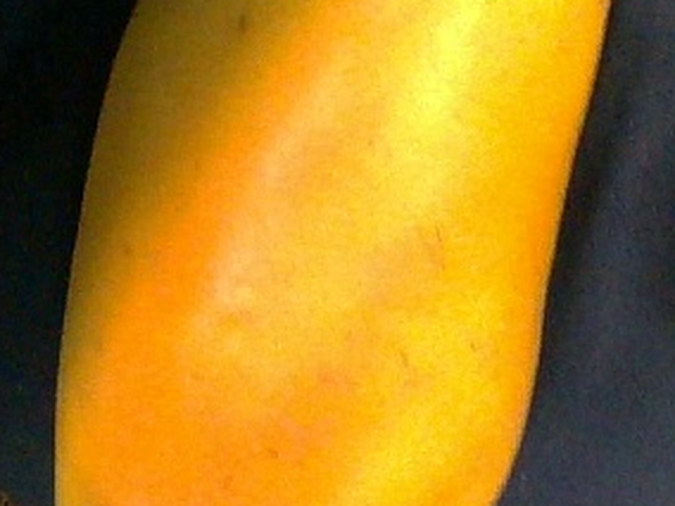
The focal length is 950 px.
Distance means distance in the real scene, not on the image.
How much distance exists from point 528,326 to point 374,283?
0.079ft

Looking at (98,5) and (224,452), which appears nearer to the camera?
(224,452)

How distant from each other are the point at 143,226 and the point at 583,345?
0.239 feet

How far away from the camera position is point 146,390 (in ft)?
0.34

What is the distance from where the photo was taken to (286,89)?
0.10 metres

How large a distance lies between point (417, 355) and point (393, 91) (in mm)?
28

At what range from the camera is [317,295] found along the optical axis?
9.8 cm

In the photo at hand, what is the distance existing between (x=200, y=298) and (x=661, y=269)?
7.3 cm

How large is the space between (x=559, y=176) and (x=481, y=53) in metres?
0.02

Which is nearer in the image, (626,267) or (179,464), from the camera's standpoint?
(179,464)

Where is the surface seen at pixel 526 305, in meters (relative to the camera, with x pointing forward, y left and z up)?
(0.111, -0.022, -0.006)

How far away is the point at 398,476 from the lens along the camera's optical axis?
10.3cm

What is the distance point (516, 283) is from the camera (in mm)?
108

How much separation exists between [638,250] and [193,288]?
70 millimetres

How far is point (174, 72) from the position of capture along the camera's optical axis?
0.10 metres

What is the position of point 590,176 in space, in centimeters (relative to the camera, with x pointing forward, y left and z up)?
(13.6, -3.6, 1.1)

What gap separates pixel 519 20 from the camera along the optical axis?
0.328ft

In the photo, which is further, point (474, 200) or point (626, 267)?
point (626, 267)

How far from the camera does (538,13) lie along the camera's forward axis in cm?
10.1

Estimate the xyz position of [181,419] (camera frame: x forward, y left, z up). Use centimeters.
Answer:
(10.1, 1.7, -1.8)

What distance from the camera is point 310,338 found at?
9.9 cm
